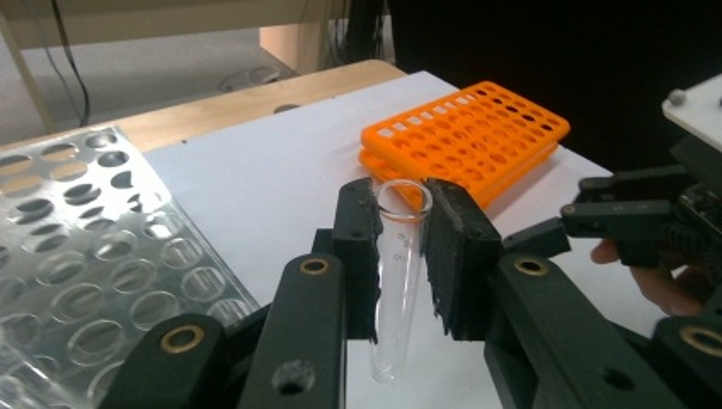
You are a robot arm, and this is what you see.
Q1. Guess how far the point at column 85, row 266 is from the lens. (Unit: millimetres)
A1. 176 mm

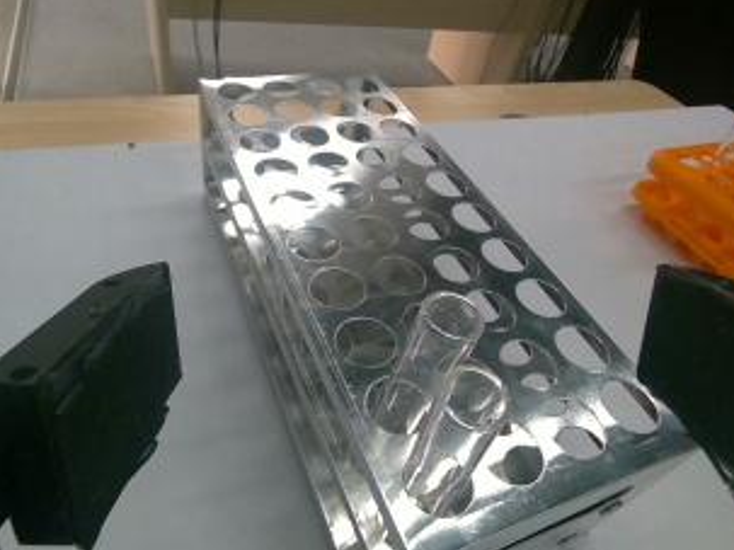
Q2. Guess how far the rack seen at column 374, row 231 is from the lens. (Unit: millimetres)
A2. 201 mm

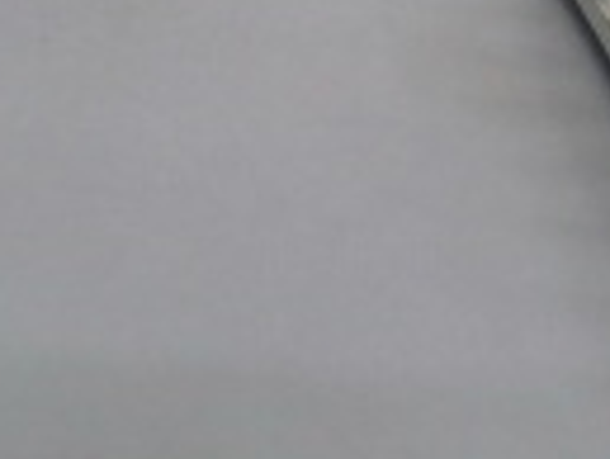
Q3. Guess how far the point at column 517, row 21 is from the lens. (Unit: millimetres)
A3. 325 mm

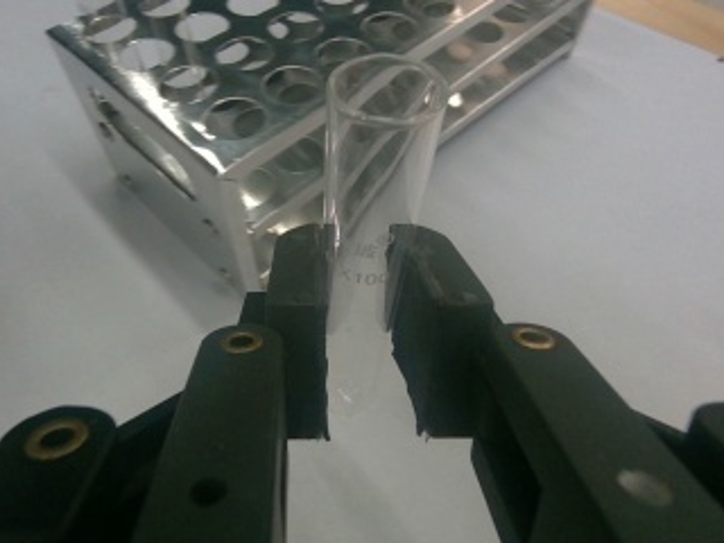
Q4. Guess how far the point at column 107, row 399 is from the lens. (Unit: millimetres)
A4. 168 mm

